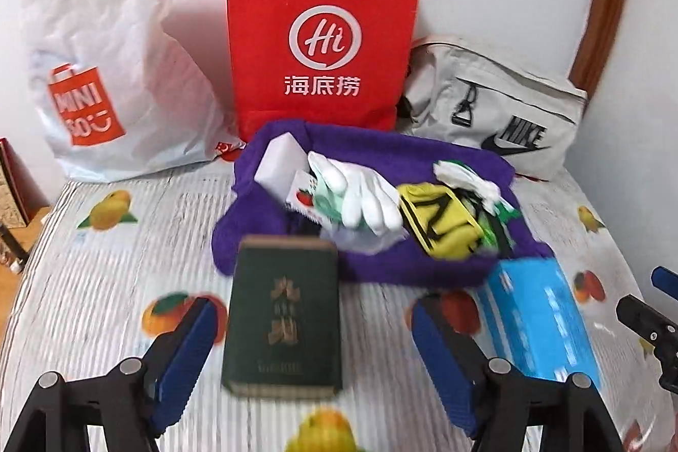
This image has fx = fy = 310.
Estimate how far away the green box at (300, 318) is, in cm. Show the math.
True span ≈ 7.7 cm
Opposite edges: (228, 318), (340, 318)
Span in pixels = 340 − 228 = 112 px
Depth = focal length × true span / span in pixels = 310 × 7.7 / 112 = 21.3 cm
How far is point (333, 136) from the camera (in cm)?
41.3
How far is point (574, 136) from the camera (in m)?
0.400
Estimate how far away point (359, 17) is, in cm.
30.8
